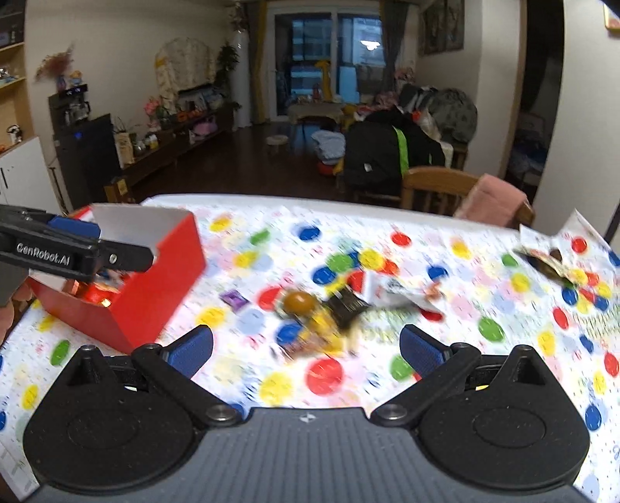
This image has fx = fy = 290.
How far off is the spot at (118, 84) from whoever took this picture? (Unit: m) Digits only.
2.033
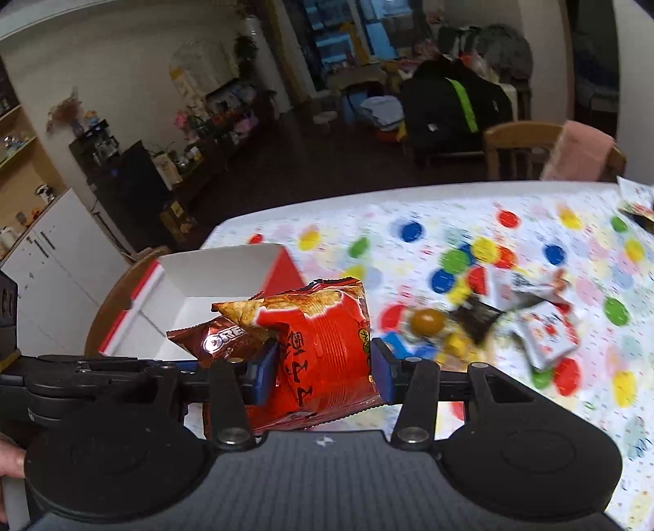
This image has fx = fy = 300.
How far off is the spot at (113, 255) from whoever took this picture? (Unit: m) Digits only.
1.745
